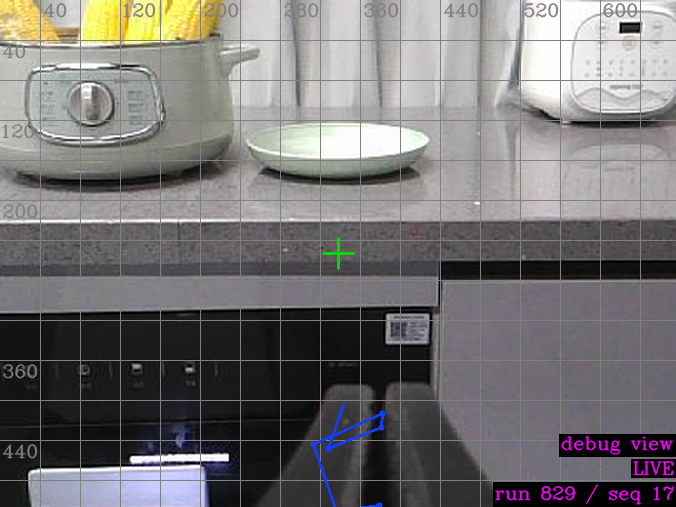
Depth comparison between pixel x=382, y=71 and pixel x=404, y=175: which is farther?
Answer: pixel x=382, y=71
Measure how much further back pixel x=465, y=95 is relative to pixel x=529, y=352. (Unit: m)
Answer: 0.543
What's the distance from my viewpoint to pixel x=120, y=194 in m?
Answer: 0.821
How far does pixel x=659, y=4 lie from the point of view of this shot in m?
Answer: 1.099
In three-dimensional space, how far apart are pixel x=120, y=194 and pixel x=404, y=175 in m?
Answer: 0.280
